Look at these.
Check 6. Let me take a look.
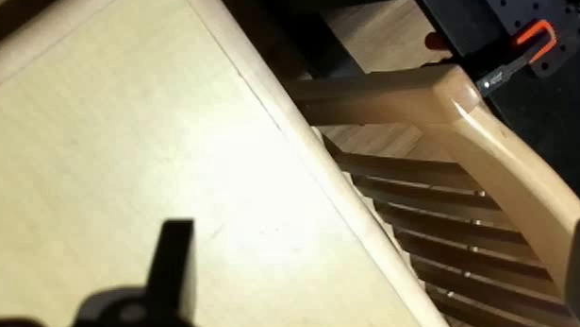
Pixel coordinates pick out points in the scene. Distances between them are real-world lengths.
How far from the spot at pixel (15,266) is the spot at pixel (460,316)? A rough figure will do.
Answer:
21 inches
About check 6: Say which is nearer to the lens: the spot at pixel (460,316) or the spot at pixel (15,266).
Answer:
The spot at pixel (15,266)
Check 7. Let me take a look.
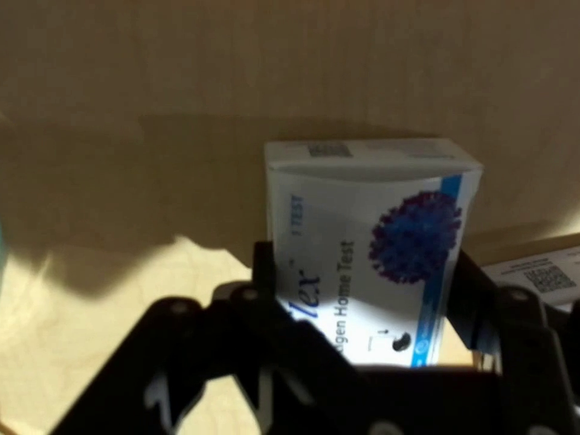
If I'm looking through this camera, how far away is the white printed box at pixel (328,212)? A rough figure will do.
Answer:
5 inches
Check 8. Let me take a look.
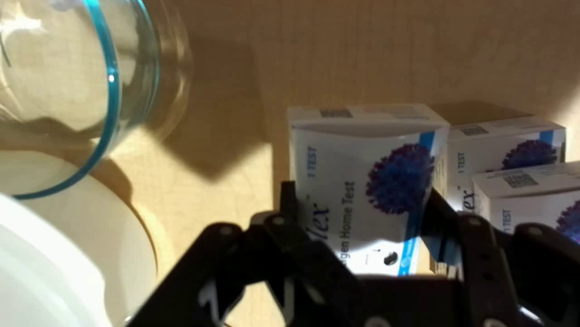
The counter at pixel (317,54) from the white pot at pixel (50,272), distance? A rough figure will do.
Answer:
8 inches
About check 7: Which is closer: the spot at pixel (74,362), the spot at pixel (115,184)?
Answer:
The spot at pixel (115,184)
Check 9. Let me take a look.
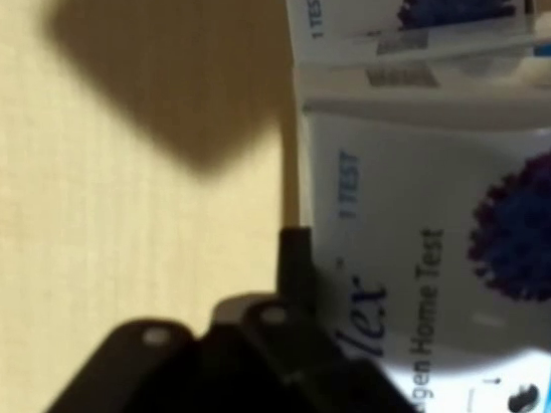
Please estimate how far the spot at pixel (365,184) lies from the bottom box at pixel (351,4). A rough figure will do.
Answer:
3 inches
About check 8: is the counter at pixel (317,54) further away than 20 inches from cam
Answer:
No
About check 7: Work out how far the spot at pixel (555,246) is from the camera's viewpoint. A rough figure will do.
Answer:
7 inches
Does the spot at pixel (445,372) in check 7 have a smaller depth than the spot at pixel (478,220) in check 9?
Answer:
Yes
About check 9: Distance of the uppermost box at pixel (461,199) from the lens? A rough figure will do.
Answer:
5 inches
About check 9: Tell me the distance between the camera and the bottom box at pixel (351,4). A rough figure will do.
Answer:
8 inches
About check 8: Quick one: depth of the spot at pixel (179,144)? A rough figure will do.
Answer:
10 inches
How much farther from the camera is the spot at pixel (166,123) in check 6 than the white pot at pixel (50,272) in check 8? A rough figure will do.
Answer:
14 inches
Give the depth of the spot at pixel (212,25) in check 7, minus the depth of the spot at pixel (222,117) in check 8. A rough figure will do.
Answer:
-4 inches
